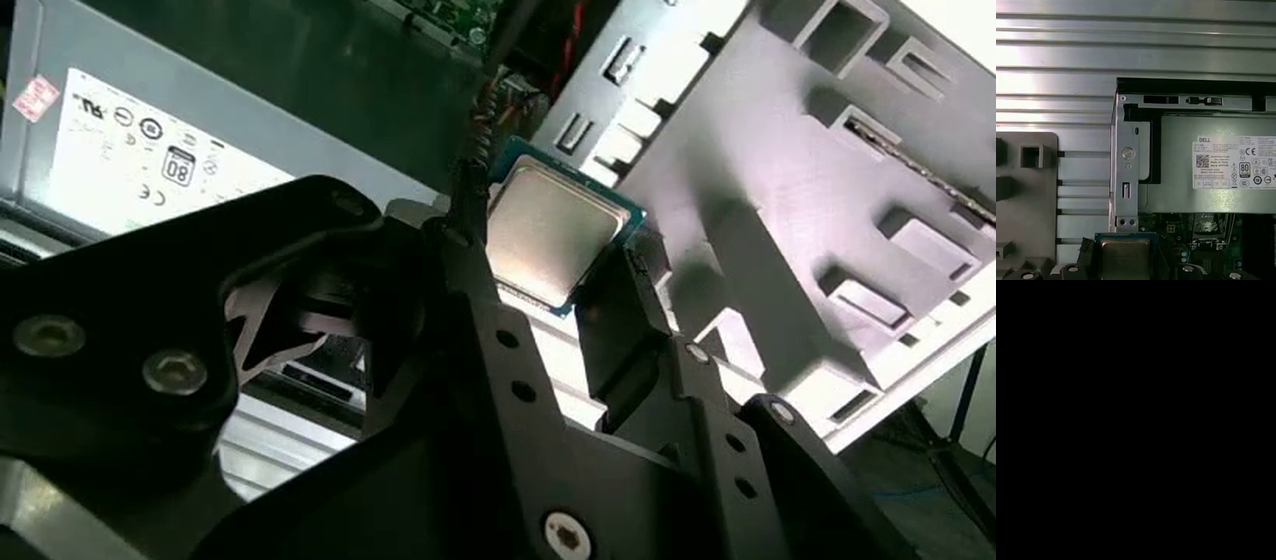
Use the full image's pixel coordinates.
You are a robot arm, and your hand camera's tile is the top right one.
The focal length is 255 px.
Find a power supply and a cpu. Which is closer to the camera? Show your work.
Power supply: at (1227, 165), depth ≈ 20.1 cm
Cpu: at (1125, 266), depth ≈ 14.9 cm
Compare the depths: 14.9 < 20.1
Closer to the camera: cpu
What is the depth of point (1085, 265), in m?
0.114
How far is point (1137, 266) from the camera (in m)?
0.149
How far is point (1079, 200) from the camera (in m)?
0.352
